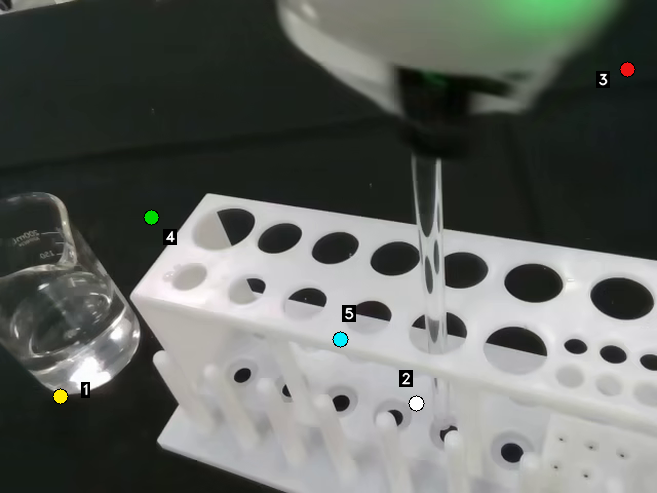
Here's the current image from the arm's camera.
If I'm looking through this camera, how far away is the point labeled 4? Roughly 46cm
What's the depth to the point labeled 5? Roughly 24cm
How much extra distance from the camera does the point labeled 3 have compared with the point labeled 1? Roughly 12cm
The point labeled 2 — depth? Roughly 32cm
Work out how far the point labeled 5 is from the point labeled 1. Roughly 21cm
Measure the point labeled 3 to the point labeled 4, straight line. Roughly 37cm
